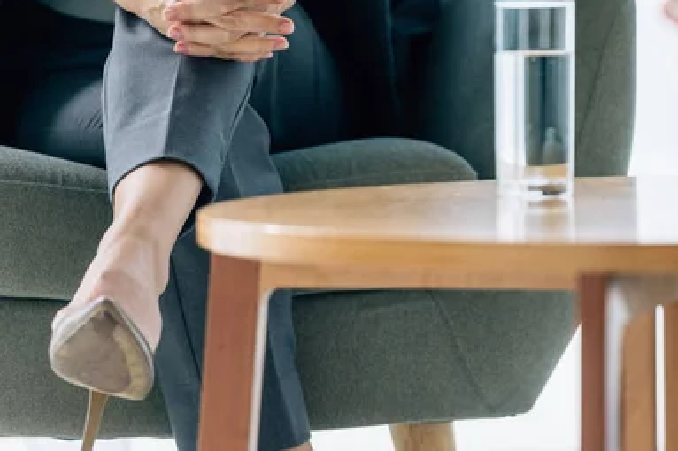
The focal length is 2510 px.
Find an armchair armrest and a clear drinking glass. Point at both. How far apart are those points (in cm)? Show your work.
Armchair armrest: pixel (593, 57), depth ≈ 256.0 cm
Clear drinking glass: pixel (535, 98), depth ≈ 199.0 cm
Offset in the image plane ≈ 7.3 cm
Depth offset = 256.0 - 199.0 = 57.0 cm
Distance = √(offset in the image plane² + depth offset²) = √(7.3² + 57.0²) = 57.5 cm
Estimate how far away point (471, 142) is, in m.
2.633
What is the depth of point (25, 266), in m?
2.311
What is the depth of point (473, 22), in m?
2.699
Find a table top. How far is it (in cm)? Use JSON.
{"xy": [468, 227], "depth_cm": 175.9}
